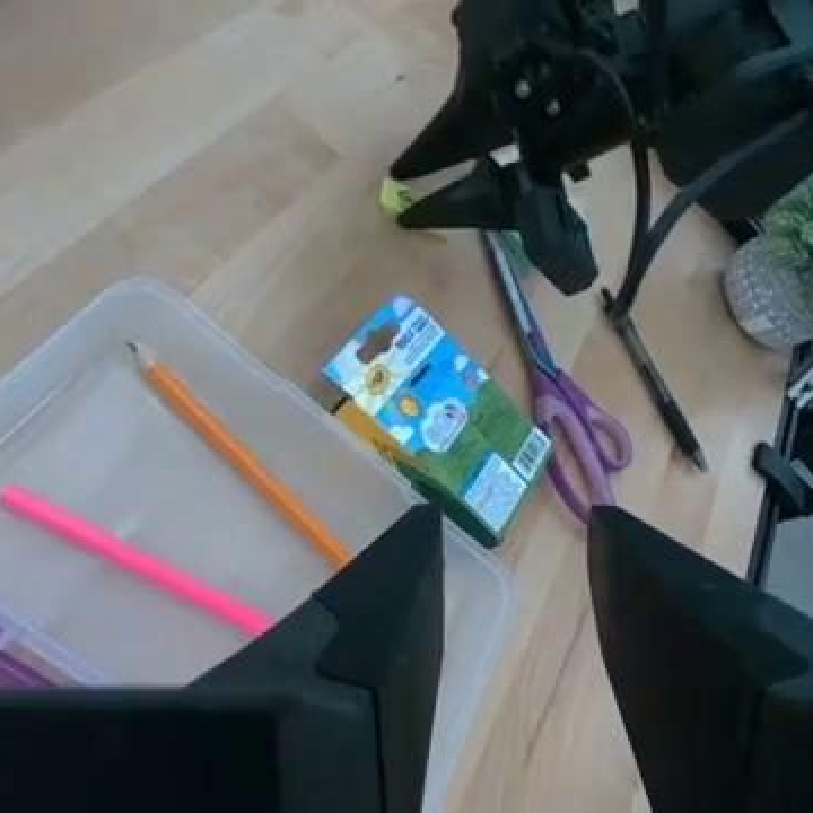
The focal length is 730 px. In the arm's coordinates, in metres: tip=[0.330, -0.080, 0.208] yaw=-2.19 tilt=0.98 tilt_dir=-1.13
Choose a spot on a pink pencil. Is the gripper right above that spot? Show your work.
Pink pencil: at (23, 504)
Where the gripper would land: (140, 673)
Gap right in the picture ≈ -0.051 m
Gap up in the picture ≈ 0.052 m
Picture right, in the arm's axes = (cos(yaw), sin(yaw)) = (cos(-2.19), sin(-2.19)) = (-0.580, -0.814)
Picture up, in the arm's axes = (-sin(yaw), cos(yaw)) = (0.814, -0.580)
Move = gap right × picture right + gap up × picture up = -0.051 × (-0.580, -0.814) + 0.052 × (0.814, -0.580) = (0.072, 0.011) m
Target = tip + move = (0.330, -0.080) + (0.072, 0.011) = (0.402, -0.069) m
Distance to move = √(0.072² + 0.011²) = 0.073 m
Lined up (within 0.02 m)? 0.073 ≥ 0.02, so no
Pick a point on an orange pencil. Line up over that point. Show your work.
Orange pencil: at (168, 385)
Where the gripper would land: (140, 673)
Gap right in the picture ≈ -0.010 m (as if seen from straight overhead; perspective puts the point's pixel right of the landing spot)
Gap up in the picture ≈ 0.114 m
Picture right, in the arm's axes = (cos(yaw), sin(yaw)) = (cos(-2.19), sin(-2.19)) = (-0.580, -0.814)
Picture up, in the arm's axes = (-sin(yaw), cos(yaw)) = (0.814, -0.580)
Move = gap right × picture right + gap up × picture up = -0.010 × (-0.580, -0.814) + 0.114 × (0.814, -0.580) = (0.099, -0.058) m
Target = tip + move = (0.330, -0.080) + (0.099, -0.058) = (0.429, -0.138) m
Distance to move = √(0.099² + (-0.058)²) = 0.115 m
Lined up already (within 0.02 m)? 0.115 ≥ 0.02, so no
